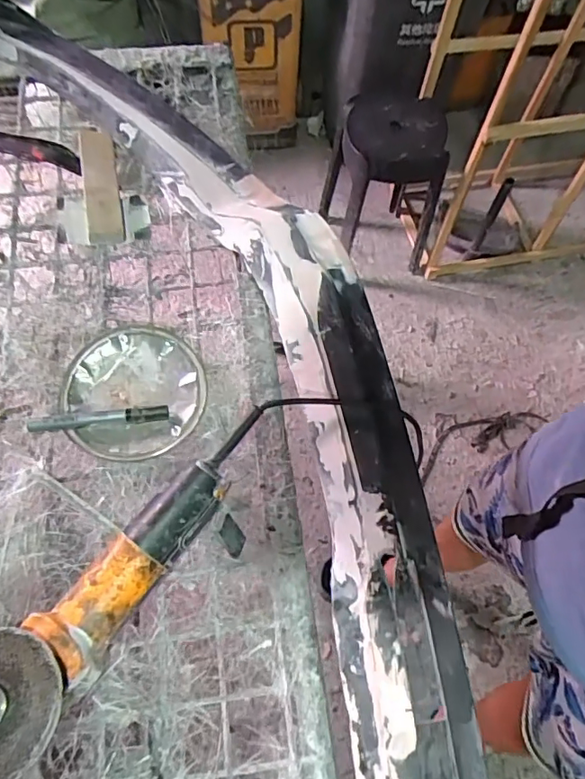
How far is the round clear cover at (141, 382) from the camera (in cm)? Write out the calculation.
Opposite edges: (60, 392), (208, 392)
True size ≈ 16.0 cm
Apparent size = 208 - 60 = 148 px
Focal length ≈ 520 px
Depth = focal length * true size / apparent size = 520 * 16.0 / 148 = 56.2 cm
